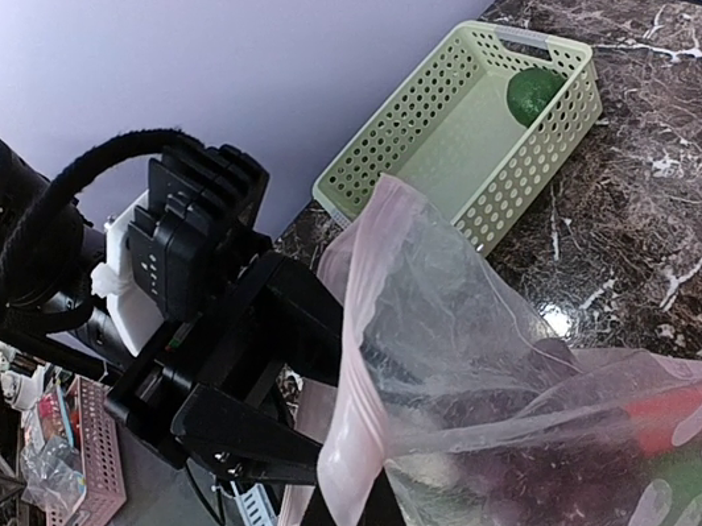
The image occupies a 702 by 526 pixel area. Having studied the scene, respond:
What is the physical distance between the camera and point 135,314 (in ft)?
0.47

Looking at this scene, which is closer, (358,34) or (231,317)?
(231,317)

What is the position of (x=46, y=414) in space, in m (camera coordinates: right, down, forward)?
(-0.580, 0.296, 0.698)

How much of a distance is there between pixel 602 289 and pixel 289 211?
1.646ft

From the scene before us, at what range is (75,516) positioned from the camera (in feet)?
1.91

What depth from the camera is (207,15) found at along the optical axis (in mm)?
512

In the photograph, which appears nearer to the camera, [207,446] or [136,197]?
[207,446]

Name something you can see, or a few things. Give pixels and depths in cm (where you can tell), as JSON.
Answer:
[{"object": "pink zipper strip", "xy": [356, 422], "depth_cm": 7.5}, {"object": "pale green mesh basket", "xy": [391, 144]}, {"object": "red chili", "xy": [694, 408]}]

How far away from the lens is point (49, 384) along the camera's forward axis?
1063 mm

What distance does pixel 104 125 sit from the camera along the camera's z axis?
52.8 cm

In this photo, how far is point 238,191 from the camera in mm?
107

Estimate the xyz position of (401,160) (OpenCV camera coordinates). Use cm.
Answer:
(6.5, -13.1, 56.5)

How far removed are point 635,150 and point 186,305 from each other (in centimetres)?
42.8

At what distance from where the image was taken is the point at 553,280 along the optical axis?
1.248ft

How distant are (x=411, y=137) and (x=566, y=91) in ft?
0.76

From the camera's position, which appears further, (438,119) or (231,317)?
(438,119)

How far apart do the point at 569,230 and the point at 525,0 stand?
412 millimetres

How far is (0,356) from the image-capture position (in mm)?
951
